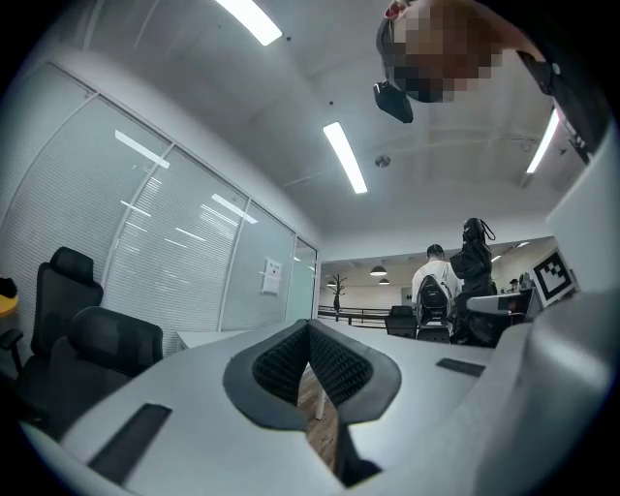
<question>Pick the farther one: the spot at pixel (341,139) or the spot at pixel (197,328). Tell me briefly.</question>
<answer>I'd go with the spot at pixel (341,139).</answer>
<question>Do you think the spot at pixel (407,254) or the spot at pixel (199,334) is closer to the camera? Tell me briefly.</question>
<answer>The spot at pixel (199,334) is closest.</answer>
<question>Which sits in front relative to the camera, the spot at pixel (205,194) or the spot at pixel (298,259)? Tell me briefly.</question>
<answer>It looks like the spot at pixel (205,194) is nearer.</answer>
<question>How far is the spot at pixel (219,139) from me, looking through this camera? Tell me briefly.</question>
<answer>1.25 m.</answer>
